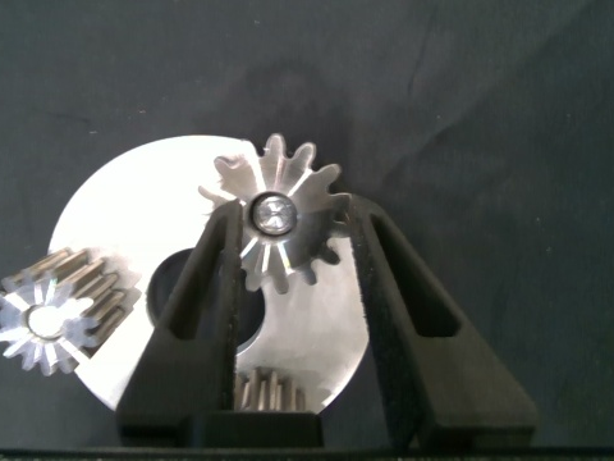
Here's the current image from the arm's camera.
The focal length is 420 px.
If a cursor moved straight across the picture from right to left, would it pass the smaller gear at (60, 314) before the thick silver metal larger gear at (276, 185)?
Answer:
no
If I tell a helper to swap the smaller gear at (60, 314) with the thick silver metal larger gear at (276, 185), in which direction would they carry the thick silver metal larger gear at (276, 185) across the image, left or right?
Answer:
left
